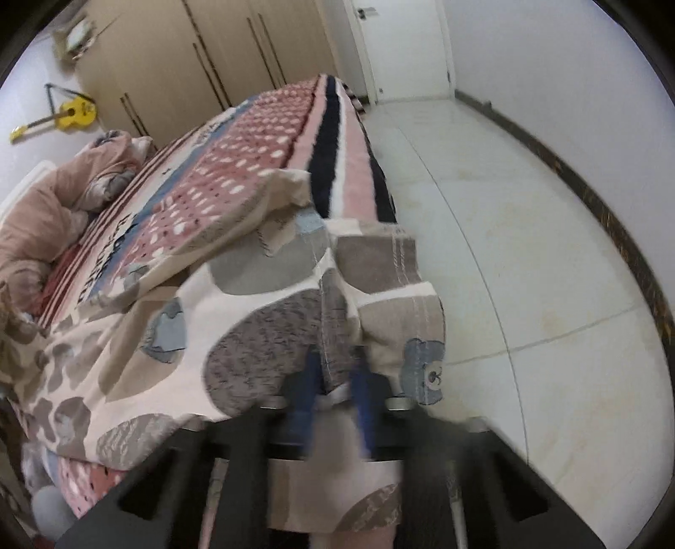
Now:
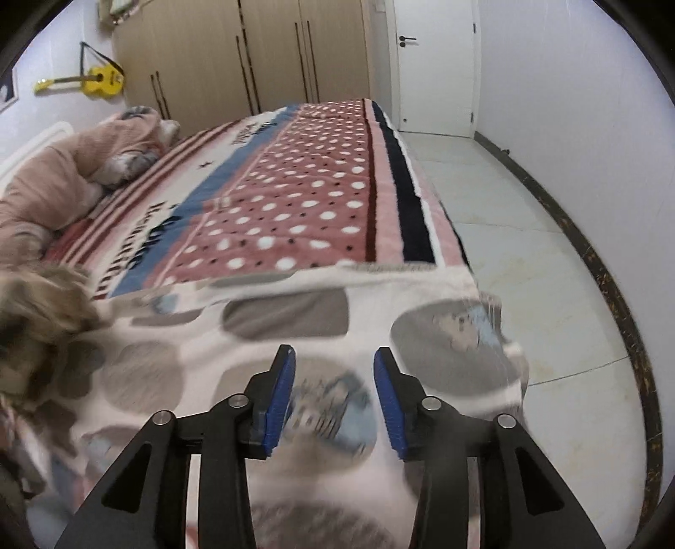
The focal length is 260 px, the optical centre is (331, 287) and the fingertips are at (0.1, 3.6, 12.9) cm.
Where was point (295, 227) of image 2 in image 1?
[207, 208]
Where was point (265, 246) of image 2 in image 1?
[178, 231]
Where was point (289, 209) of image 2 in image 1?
[210, 193]
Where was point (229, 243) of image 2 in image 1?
[157, 237]
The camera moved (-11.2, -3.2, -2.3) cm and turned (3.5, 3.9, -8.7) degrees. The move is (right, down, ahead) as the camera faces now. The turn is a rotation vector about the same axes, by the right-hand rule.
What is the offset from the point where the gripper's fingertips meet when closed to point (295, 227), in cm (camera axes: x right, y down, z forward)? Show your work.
Match in image 1: (207, 208)
Lens distortion: too large to triangulate
Depth by eye ≈ 29.9 cm
Right of the camera ≈ -4.3 cm
Down from the camera ≈ -7.1 cm
From the fingertips = (right, down, depth) - fingertips = (-4.3, -7.1, 29.9) - (0.1, 3.6, 12.9) = (-4.4, -10.7, 17.0) cm
Would the fingertips close on that exact spot? no
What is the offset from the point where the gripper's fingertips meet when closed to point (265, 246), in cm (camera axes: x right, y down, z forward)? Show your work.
Match in image 1: (178, 231)
Lens distortion: too large to triangulate
Depth by eye ≈ 27.7 cm
Right of the camera ≈ -7.3 cm
Down from the camera ≈ -4.5 cm
From the fingertips = (right, down, depth) - fingertips = (-7.3, -4.5, 27.7) - (0.1, 3.6, 12.9) = (-7.4, -8.1, 14.8) cm
Would the fingertips close on that exact spot? no
